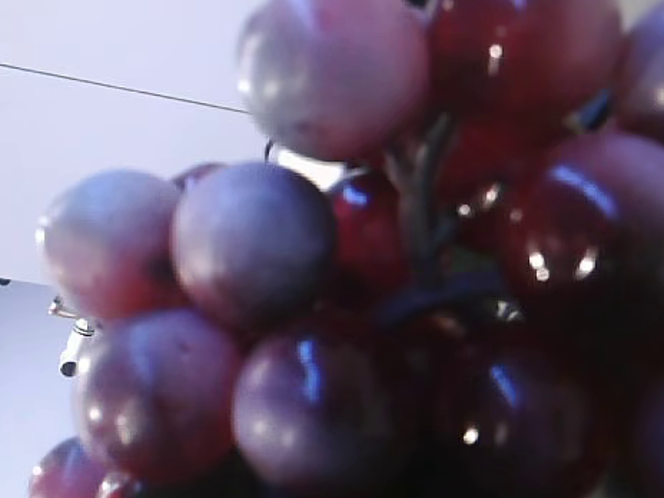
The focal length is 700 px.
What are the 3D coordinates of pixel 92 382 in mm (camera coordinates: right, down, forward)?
(-27, 15, 80)

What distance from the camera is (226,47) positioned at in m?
0.96

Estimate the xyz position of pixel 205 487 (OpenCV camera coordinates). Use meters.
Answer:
(-0.014, 0.026, 0.079)

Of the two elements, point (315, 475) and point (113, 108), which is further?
point (113, 108)

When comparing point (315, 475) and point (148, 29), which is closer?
point (315, 475)

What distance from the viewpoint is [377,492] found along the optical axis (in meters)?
0.08

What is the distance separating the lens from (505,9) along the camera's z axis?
7.8cm

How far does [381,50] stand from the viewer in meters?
0.07

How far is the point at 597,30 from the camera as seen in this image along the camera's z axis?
79 millimetres

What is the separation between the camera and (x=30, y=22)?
0.95 metres

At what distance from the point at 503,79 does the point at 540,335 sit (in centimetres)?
2.9

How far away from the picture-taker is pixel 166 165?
43.15 inches

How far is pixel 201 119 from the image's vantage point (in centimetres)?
103.8

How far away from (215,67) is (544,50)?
3.126ft

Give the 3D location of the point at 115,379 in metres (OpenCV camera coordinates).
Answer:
(-0.024, 0.014, 0.079)

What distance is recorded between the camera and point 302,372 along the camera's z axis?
0.07 m

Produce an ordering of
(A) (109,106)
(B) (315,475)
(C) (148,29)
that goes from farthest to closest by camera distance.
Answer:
1. (A) (109,106)
2. (C) (148,29)
3. (B) (315,475)

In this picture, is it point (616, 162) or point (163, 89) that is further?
point (163, 89)

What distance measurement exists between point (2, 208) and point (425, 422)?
1213 millimetres

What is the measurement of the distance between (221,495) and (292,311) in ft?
0.07

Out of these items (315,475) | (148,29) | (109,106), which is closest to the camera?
(315,475)

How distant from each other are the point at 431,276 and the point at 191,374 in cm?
3.2

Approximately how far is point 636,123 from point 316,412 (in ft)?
0.16
